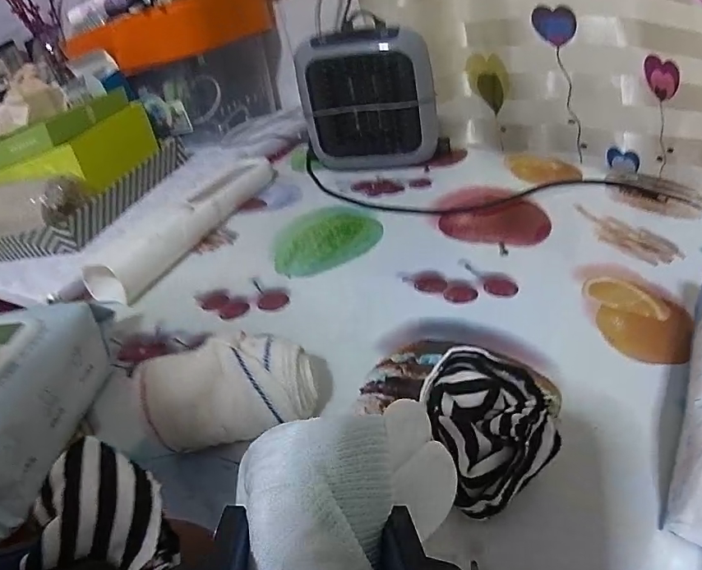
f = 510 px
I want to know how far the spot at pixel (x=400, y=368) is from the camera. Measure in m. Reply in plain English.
The camera is separated from the spot at pixel (x=400, y=368) by 0.248m.
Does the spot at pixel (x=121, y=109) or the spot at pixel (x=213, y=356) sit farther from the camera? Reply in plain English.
In this photo, of the spot at pixel (x=121, y=109) and the spot at pixel (x=213, y=356), the more distant one is the spot at pixel (x=121, y=109).
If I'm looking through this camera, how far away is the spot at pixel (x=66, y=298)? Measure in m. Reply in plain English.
The image puts the spot at pixel (x=66, y=298) at a depth of 0.398m.
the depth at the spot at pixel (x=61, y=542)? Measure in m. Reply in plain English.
The spot at pixel (x=61, y=542) sits 0.107m from the camera.
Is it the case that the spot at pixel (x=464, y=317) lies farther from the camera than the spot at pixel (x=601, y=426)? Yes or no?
yes
